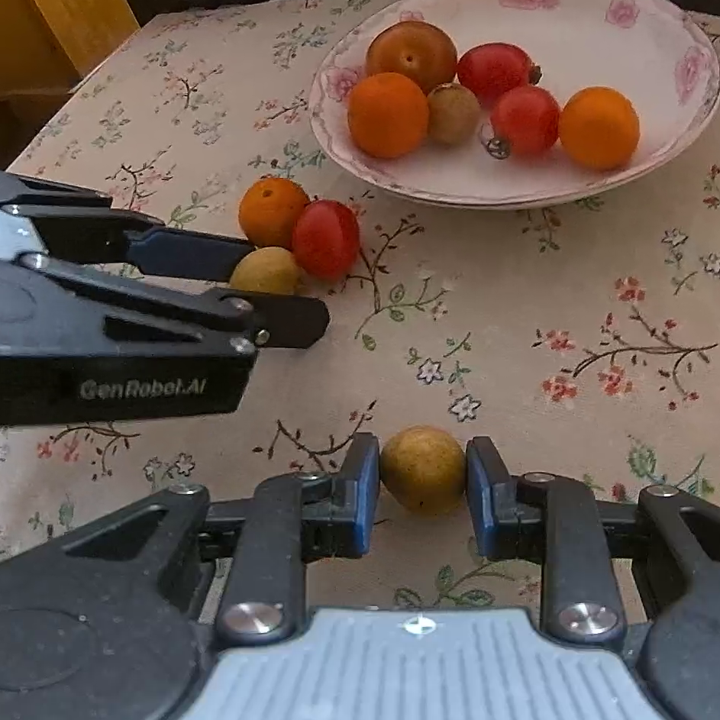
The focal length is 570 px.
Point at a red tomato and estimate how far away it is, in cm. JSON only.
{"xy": [327, 230], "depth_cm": 20.7}
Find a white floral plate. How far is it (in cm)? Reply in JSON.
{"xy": [589, 30], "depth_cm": 25.8}
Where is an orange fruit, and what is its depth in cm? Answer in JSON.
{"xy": [385, 105], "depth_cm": 21.3}
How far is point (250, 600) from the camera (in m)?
0.060
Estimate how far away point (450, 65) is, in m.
0.234
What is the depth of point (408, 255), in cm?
22.0
